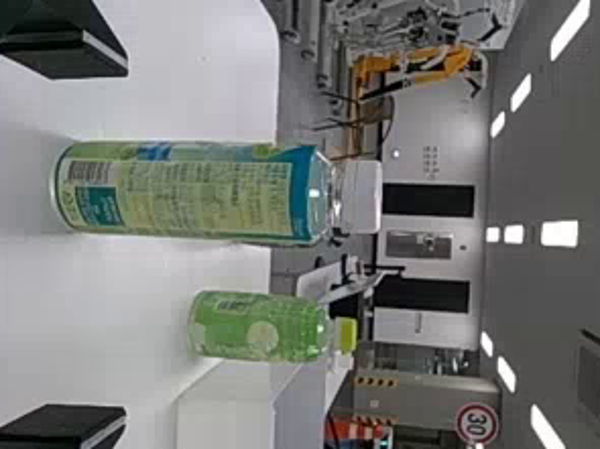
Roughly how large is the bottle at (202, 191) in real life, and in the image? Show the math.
Actual size ~ 18.2 cm
Edge pixels: (51, 185), (380, 199)
Apparent size = sqrt((380 - 51)**2 + (199 - 185)**2) = 329 px
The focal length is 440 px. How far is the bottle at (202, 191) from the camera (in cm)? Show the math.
Depth = focal length * actual size / apparent size = 440 * 18.2 / 329 = 24.3 cm
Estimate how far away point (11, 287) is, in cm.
22.3
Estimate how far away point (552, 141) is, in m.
5.397
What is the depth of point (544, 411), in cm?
513.4
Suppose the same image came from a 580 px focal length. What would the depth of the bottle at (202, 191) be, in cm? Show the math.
Depth = focal length * actual size / apparent size = 580 * 18.2 / 329 = 32.1 cm
